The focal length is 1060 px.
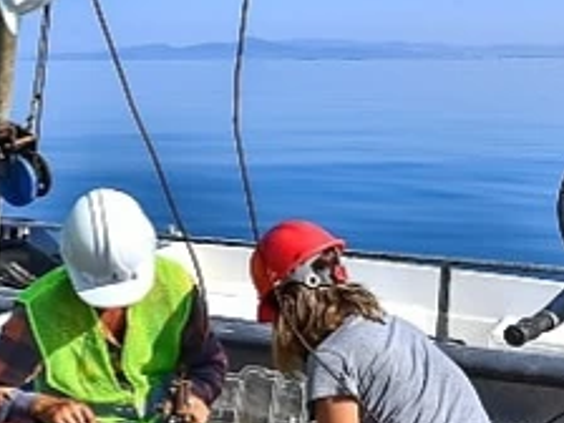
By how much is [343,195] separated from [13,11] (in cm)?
1814

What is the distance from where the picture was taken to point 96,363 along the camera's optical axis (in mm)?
2873

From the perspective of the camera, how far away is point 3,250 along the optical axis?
6248 mm

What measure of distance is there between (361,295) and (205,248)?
5.10 meters

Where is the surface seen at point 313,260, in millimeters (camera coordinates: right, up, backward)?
(71, -120, -2625)

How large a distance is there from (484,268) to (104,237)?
2.30m

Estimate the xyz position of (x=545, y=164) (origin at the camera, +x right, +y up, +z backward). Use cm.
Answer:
(561, 100, -2463)

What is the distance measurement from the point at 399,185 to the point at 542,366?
18.3 m

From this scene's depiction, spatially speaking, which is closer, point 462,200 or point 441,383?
point 441,383

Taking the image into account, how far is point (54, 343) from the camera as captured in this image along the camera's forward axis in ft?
9.38

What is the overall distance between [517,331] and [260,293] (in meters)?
0.69

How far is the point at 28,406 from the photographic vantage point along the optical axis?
8.86ft

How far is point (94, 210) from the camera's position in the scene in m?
2.78

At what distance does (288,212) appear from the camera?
59.6ft

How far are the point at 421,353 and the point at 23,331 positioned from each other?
107 centimetres

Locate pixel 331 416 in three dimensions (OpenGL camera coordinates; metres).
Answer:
(0.11, -0.47, -2.46)

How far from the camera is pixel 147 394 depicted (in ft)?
9.55

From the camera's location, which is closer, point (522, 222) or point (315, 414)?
point (315, 414)

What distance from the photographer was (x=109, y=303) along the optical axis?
2.78 m

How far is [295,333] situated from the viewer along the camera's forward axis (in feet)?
8.50

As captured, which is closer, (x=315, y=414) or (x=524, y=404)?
(x=315, y=414)

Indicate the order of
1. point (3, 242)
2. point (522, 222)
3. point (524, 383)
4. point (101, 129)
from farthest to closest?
1. point (101, 129)
2. point (522, 222)
3. point (3, 242)
4. point (524, 383)

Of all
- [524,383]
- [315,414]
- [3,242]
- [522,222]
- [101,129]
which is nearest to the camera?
[315,414]
